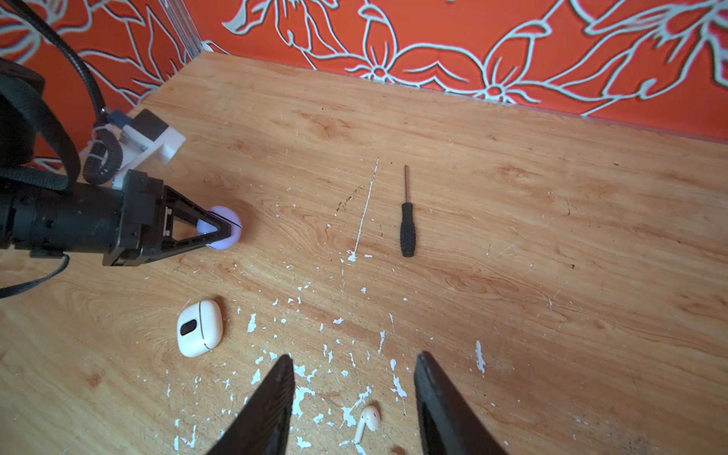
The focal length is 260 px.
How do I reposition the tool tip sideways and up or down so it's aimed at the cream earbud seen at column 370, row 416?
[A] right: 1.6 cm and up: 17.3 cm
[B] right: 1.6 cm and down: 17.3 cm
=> B
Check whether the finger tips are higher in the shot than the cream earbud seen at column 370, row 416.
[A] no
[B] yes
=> B
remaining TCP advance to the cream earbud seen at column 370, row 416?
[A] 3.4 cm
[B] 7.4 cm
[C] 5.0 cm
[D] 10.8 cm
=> B
